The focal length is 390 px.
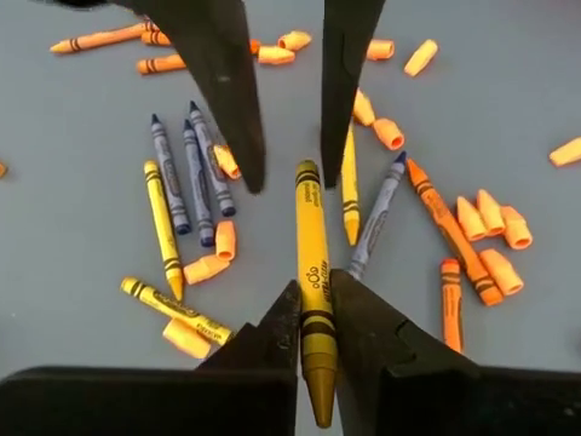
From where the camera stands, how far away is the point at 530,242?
220mm

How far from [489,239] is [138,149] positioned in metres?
0.220

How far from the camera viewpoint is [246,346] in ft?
0.206

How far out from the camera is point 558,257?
216 millimetres

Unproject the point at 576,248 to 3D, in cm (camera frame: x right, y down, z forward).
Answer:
(15.1, 1.6, 21.8)

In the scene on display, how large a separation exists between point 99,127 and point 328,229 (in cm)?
17.4

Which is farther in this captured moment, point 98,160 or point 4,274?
point 98,160

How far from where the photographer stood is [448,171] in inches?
9.45

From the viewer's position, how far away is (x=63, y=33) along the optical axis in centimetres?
30.6

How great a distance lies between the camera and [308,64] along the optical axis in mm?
280

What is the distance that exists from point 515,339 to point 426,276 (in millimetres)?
50

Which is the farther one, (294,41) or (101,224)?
(294,41)

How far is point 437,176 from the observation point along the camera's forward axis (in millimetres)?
239

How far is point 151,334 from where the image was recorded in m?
0.205

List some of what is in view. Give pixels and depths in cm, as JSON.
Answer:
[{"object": "yellow crayon", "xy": [314, 274], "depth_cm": 10.1}]

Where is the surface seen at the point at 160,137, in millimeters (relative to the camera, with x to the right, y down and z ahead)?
(-85, -53, 251)

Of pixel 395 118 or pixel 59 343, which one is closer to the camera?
pixel 59 343

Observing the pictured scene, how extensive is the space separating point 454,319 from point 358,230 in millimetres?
66
